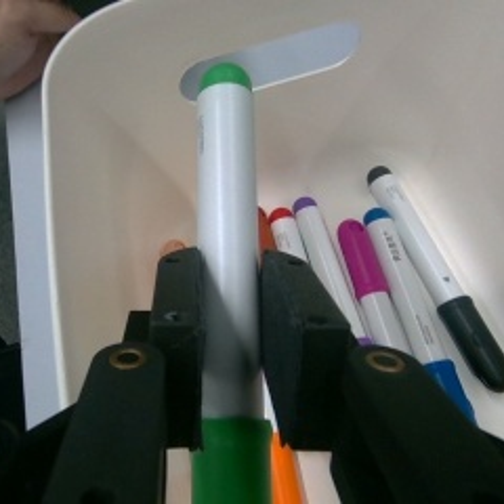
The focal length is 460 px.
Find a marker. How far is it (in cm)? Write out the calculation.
Location: (473, 339)
Edge pixels: (373, 168), (503, 389)
Size in pixels = sqrt((503 - 373)**2 + (389 - 168)**2) = 256 px
Physical size ~ 13.1 cm
Distance = focal length * physical size / size in pixels = 460 * 13.1 / 256 = 23.5 cm
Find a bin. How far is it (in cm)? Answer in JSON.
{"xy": [473, 97], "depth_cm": 20.6}
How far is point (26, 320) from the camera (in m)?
0.284
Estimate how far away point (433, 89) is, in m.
0.220
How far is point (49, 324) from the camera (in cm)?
27.9
